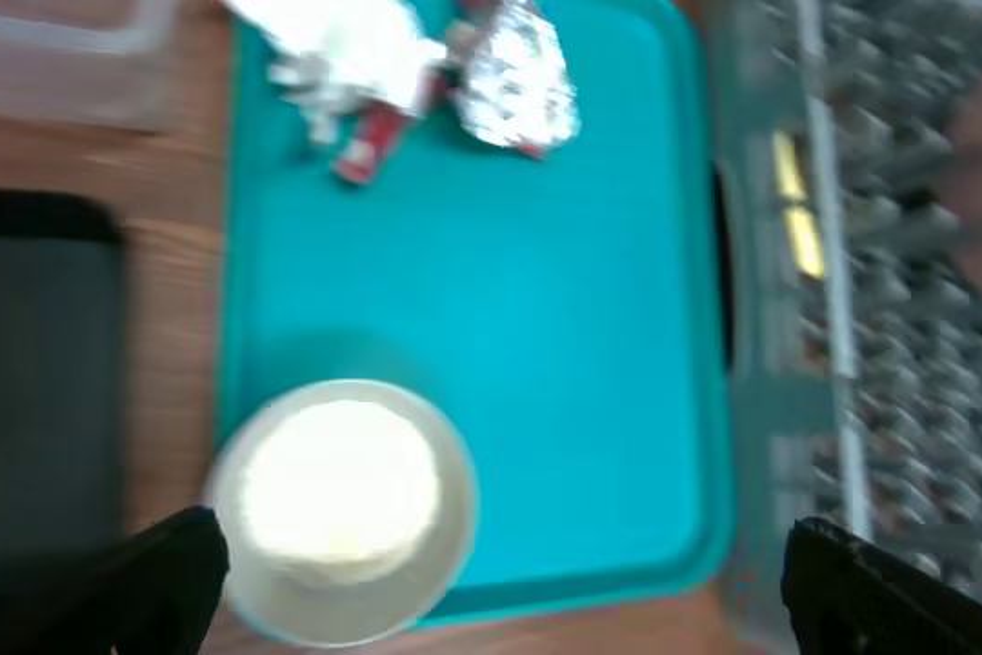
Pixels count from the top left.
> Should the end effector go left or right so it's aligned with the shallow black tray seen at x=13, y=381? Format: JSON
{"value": "left"}
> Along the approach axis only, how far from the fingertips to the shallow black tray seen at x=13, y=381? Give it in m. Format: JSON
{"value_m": 0.166}
